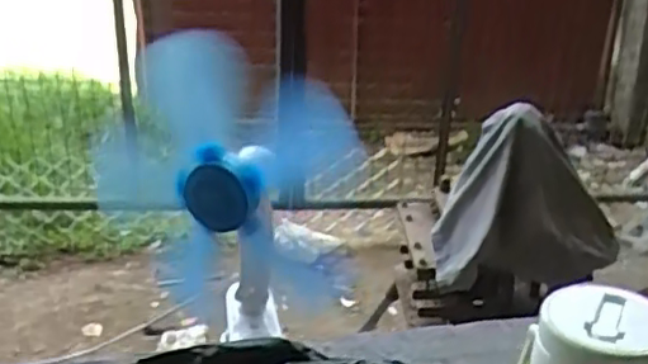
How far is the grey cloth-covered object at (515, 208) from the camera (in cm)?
133.2
